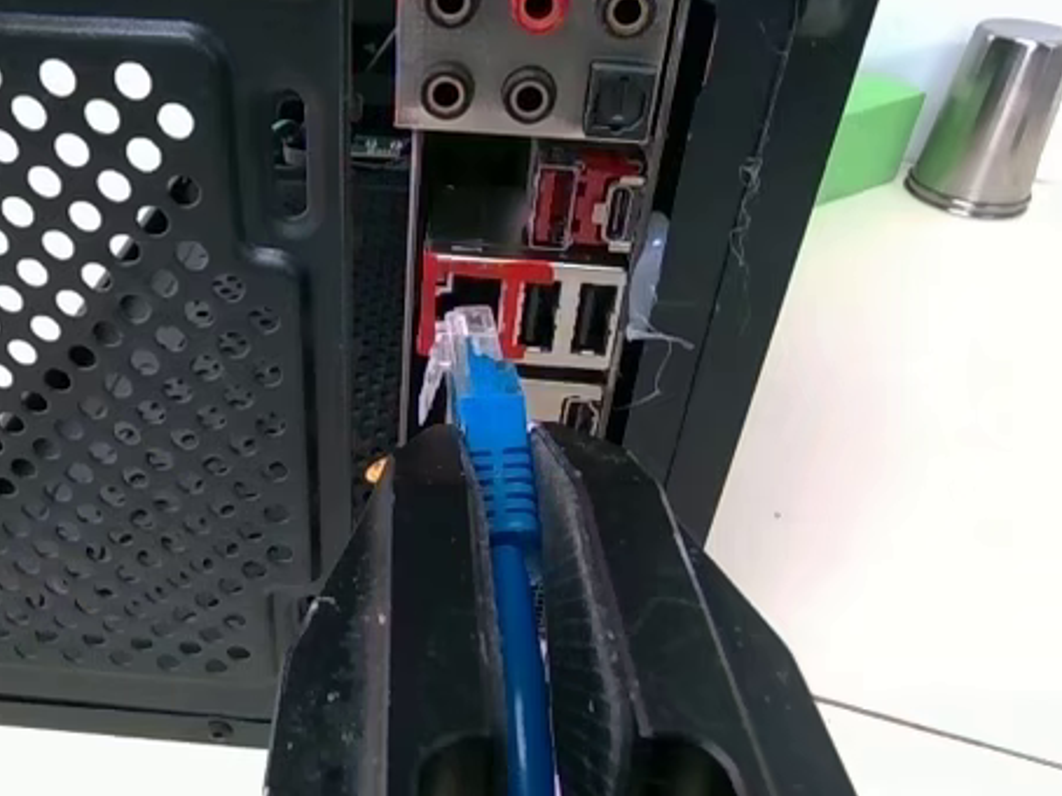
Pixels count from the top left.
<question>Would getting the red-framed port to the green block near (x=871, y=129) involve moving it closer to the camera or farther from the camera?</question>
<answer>farther</answer>
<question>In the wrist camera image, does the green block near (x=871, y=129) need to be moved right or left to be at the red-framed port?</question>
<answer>left</answer>
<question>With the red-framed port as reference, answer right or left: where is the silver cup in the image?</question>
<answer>right</answer>
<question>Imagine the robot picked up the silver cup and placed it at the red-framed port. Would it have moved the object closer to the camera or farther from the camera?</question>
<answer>closer</answer>
